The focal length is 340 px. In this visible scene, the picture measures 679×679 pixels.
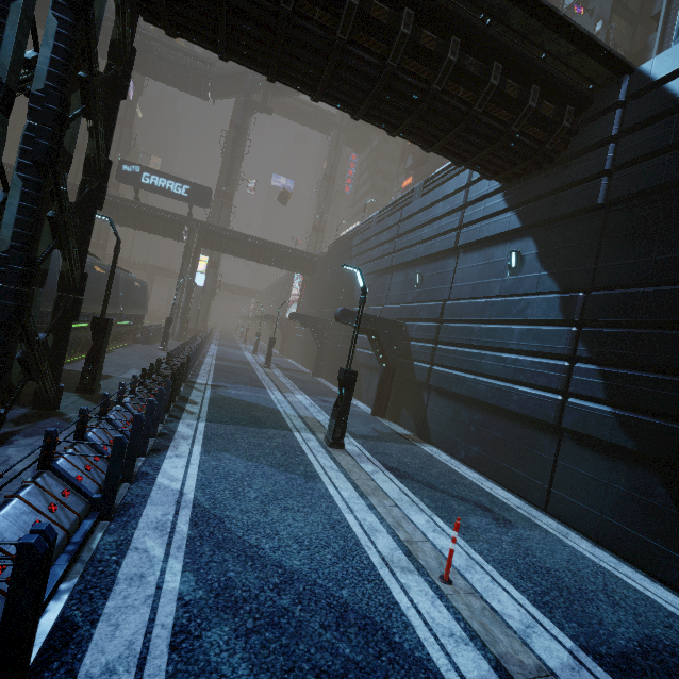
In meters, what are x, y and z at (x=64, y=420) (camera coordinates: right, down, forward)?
(-6.77, 2.00, 8.38)

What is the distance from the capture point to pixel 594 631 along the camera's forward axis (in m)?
4.87

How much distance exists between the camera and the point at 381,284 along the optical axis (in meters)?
21.5

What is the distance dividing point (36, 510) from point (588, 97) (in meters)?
15.0

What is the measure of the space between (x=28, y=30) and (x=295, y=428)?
1134 cm

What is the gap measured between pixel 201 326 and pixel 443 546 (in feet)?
140

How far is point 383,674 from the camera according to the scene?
3.56 metres

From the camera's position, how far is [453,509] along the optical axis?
8024 mm

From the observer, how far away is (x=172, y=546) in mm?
4794

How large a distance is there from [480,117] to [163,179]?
98.9 ft

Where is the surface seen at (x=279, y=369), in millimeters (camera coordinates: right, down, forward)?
(-4999, 2515, 28346)

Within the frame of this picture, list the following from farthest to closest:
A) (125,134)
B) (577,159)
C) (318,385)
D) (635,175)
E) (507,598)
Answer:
1. (125,134)
2. (318,385)
3. (577,159)
4. (635,175)
5. (507,598)

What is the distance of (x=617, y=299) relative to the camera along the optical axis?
8.15m

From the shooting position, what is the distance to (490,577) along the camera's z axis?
564 cm

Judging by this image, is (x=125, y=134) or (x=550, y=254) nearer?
(x=550, y=254)

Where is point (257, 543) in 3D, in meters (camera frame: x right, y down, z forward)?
(-1.27, 3.14, 5.25)

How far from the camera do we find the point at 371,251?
926 inches

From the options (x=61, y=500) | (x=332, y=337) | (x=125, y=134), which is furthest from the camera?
(x=125, y=134)

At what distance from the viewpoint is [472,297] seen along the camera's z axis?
43.9 feet

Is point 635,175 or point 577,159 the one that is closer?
point 635,175

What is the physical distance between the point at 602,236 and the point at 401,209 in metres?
14.2

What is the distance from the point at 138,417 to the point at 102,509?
157 cm

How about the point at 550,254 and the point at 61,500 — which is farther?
the point at 550,254
